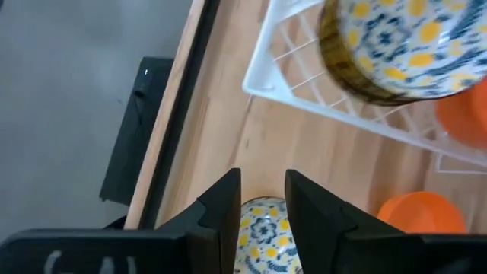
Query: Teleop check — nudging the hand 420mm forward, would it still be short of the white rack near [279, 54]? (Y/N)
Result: N
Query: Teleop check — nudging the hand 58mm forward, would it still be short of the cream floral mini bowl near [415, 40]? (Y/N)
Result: Y
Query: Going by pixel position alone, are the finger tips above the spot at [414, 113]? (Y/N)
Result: N
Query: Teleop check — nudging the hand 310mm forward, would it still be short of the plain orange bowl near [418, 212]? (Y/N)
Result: N
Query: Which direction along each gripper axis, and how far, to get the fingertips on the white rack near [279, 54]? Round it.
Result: 0.05m right, then 0.05m up, then 0.34m forward
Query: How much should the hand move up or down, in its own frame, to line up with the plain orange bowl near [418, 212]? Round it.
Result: 0.19m down
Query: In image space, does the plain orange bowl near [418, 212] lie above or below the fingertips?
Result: below
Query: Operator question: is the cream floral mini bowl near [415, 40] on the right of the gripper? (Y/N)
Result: Y
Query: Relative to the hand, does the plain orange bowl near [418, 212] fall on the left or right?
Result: right
